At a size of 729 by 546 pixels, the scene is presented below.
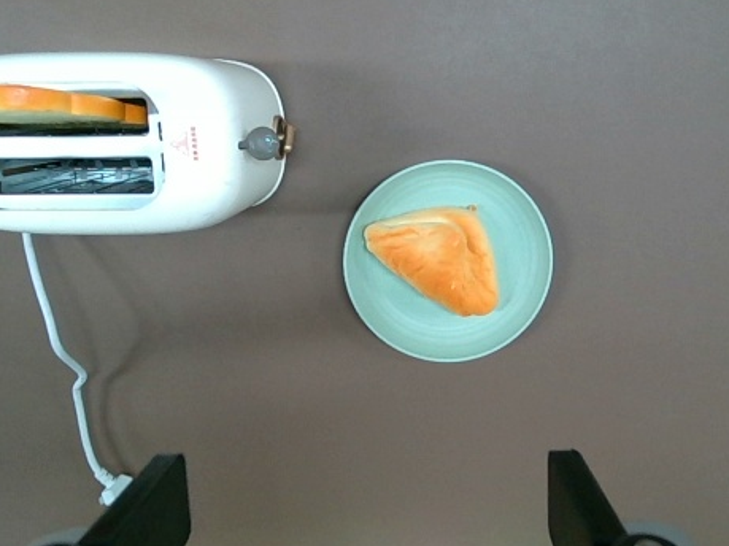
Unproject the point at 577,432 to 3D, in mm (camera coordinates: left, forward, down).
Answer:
(-225, 638, 168)

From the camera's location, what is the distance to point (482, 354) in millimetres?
603

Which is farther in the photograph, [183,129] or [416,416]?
[416,416]

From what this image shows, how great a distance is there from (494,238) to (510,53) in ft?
0.574

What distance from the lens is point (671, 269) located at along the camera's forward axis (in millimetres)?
584

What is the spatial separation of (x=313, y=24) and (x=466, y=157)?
18.8cm

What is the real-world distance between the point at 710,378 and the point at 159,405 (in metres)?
0.576

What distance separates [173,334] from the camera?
2.131ft

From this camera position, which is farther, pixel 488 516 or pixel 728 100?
pixel 488 516

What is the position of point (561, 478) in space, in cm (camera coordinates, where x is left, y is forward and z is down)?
(-4.1, 12.7, 4.3)

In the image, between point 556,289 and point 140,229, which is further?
point 556,289

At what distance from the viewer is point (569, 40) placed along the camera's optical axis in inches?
21.17

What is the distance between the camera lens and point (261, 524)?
0.699 m

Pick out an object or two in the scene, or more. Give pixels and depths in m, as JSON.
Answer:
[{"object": "toaster", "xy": [200, 149], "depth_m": 0.433}, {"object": "slice", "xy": [24, 100], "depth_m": 0.374}]

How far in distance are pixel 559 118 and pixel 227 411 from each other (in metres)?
0.452

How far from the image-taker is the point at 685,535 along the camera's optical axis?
65.9cm

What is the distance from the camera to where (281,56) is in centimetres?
56.7

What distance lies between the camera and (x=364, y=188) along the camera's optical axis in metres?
0.592
